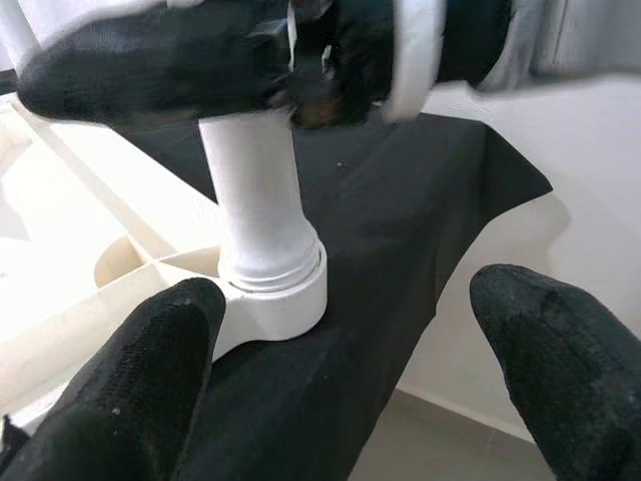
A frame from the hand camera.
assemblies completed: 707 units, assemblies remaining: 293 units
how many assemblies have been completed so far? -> 707 units
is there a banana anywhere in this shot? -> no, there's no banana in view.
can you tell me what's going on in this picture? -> dark gripper fingers are near a white tube standing in a round socket on a white plastic frame, with black cloth underneath and a pale wall behind.
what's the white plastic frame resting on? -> a surface covered in black cloth
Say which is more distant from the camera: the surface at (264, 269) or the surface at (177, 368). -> The surface at (264, 269)
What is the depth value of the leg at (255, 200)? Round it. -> 7 in
